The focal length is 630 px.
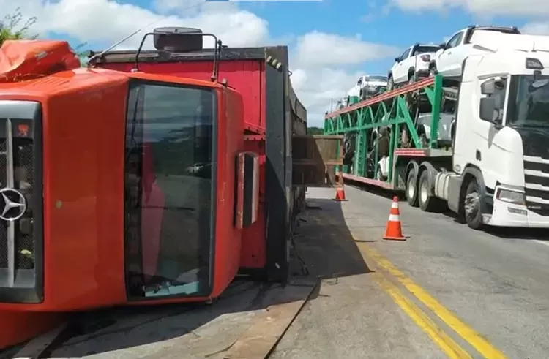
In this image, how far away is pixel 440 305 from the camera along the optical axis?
239 inches

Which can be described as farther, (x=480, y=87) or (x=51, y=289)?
(x=480, y=87)

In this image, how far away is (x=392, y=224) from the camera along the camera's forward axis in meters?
10.6

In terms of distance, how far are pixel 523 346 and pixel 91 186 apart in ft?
11.5

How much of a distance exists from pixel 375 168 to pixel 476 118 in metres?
8.57

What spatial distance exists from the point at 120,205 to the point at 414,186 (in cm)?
1314

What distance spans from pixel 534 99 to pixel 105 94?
8.90 m

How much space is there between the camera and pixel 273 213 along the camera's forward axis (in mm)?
6191

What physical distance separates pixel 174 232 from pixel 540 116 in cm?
835

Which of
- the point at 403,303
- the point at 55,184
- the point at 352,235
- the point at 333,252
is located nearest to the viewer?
the point at 55,184

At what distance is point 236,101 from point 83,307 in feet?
7.04

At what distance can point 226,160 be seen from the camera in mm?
5105

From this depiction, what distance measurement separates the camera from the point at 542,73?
11297 mm

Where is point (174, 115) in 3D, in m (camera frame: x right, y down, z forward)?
(-0.78, -0.50, 4.92)

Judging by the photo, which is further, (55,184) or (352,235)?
(352,235)

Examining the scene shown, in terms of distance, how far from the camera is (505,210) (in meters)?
11.2

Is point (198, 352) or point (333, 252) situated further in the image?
point (333, 252)

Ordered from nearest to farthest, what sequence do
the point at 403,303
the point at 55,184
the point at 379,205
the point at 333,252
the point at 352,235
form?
the point at 55,184 → the point at 403,303 → the point at 333,252 → the point at 352,235 → the point at 379,205

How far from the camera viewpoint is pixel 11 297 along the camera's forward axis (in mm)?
4176

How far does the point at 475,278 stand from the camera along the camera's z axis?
24.7ft

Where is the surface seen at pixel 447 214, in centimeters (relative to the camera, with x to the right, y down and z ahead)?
(421, 85, 1534)

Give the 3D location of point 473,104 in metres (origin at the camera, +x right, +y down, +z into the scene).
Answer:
(4.00, -1.50, 12.65)

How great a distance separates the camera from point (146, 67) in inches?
258
